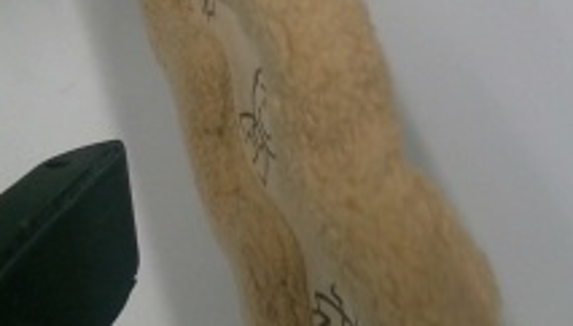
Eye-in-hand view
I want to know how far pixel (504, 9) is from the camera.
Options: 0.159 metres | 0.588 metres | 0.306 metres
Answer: 0.306 metres
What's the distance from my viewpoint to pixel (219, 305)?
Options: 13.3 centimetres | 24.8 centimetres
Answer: 24.8 centimetres
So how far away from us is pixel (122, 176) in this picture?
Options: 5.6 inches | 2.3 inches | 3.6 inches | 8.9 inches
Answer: 3.6 inches
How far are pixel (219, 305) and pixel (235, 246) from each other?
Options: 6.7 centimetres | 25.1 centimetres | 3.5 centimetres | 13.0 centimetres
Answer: 3.5 centimetres
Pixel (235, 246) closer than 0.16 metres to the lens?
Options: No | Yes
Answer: No
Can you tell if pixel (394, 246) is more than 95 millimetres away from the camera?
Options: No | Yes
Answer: Yes
